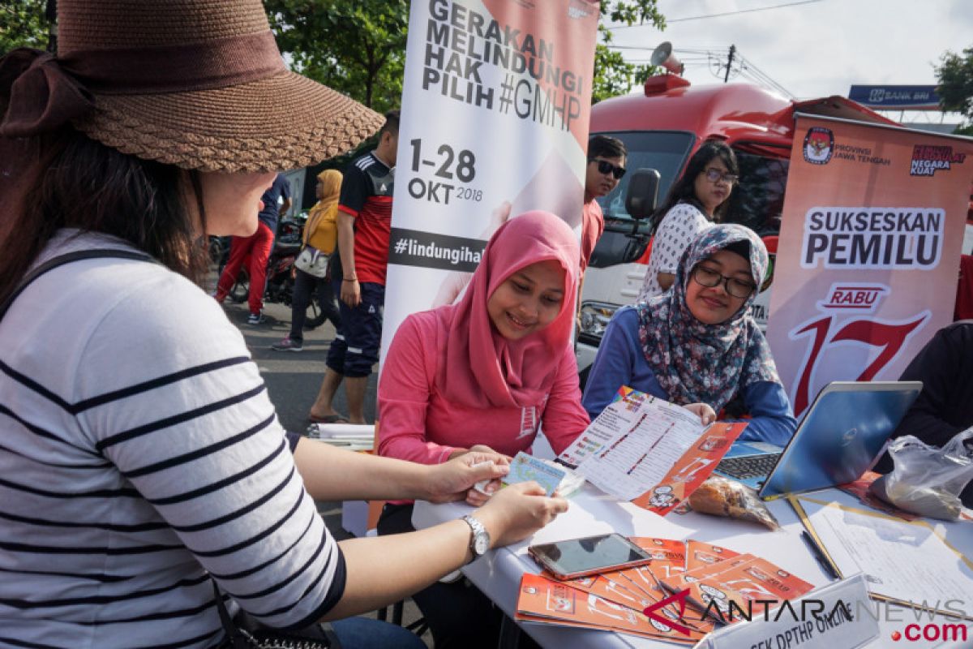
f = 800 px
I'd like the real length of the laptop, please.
34.3 cm.

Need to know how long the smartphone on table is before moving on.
15.1 cm.

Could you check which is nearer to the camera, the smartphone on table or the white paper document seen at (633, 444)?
The smartphone on table.

